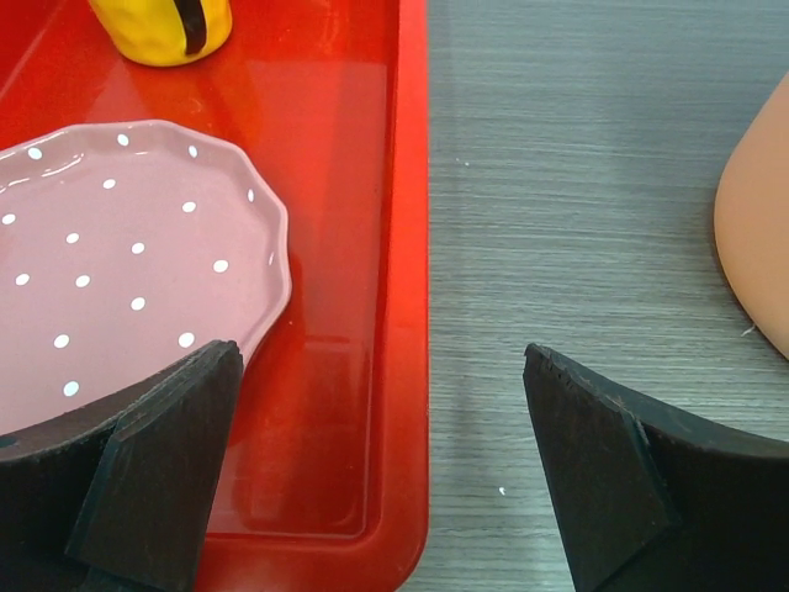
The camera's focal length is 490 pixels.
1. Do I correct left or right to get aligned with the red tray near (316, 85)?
Left
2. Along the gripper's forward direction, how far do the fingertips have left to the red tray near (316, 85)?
About 9.3 inches
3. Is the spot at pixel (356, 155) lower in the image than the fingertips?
No
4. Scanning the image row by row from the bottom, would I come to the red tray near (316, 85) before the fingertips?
No
